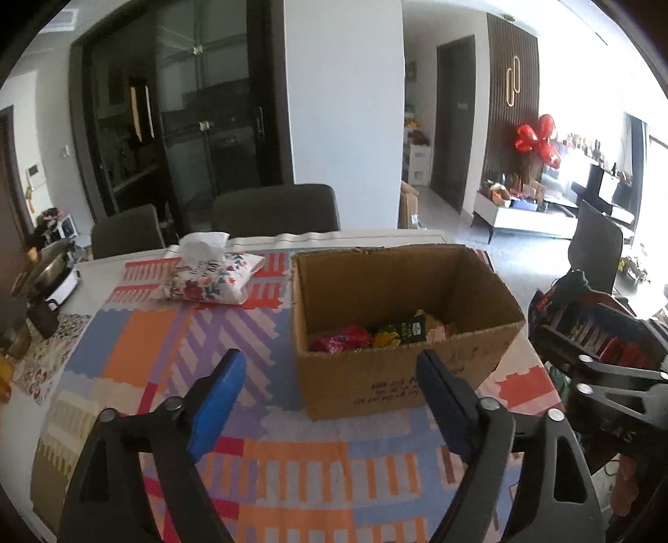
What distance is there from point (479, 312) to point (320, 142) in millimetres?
1192

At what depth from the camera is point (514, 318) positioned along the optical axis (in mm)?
221

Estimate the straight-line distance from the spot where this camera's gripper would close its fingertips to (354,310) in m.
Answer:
0.235

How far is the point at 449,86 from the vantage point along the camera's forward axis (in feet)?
7.228

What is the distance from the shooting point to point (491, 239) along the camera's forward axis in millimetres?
2107

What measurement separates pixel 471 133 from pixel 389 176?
1682mm

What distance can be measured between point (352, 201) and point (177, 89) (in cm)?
127.6

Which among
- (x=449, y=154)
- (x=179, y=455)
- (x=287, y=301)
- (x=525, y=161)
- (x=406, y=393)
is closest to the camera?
(x=179, y=455)

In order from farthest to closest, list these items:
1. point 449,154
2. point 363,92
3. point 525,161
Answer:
point 449,154, point 525,161, point 363,92

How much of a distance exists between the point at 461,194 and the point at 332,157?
2.016 meters

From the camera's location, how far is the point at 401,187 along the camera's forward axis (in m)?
1.480

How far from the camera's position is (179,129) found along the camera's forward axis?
111.6 centimetres

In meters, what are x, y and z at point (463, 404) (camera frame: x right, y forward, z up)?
(0.047, 0.074, -0.042)

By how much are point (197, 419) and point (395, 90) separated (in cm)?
144.6

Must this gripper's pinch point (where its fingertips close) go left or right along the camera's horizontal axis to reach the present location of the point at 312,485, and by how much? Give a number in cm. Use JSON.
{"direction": "left", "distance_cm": 2.0}

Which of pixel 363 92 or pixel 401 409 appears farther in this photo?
pixel 363 92

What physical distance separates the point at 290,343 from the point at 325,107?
3.869 feet

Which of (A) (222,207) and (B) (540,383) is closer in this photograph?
(B) (540,383)

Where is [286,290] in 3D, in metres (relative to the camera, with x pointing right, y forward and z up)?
(-0.085, 0.484, -0.013)

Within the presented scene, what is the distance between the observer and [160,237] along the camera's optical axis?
738 mm

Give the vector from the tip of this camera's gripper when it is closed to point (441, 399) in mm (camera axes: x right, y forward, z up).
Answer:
(43, -45, -10)

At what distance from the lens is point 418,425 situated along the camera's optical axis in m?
0.271

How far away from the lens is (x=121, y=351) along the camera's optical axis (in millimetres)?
356

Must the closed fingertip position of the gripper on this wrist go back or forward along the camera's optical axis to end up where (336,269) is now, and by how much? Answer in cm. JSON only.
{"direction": "forward", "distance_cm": 18.3}

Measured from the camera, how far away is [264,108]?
3.618 feet

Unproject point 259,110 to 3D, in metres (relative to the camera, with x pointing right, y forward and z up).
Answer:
(-0.382, 1.109, 0.931)

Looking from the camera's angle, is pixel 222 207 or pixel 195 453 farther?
pixel 222 207
